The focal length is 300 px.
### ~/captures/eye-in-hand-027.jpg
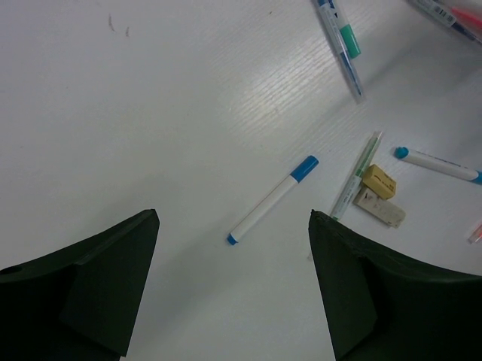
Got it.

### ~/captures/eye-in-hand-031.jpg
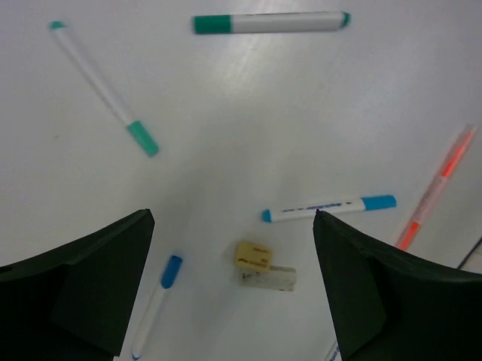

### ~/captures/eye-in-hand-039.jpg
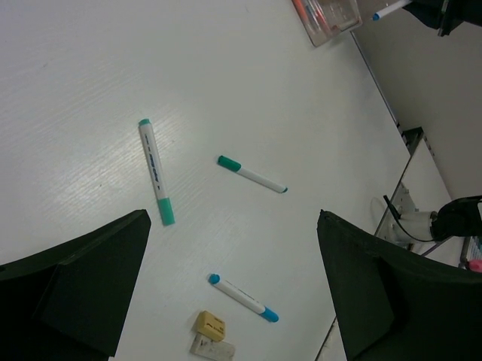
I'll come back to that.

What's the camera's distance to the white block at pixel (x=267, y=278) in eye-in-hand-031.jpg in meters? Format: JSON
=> {"estimate_m": 0.28}
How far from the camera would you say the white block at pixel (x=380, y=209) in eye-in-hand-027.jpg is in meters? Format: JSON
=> {"estimate_m": 0.31}
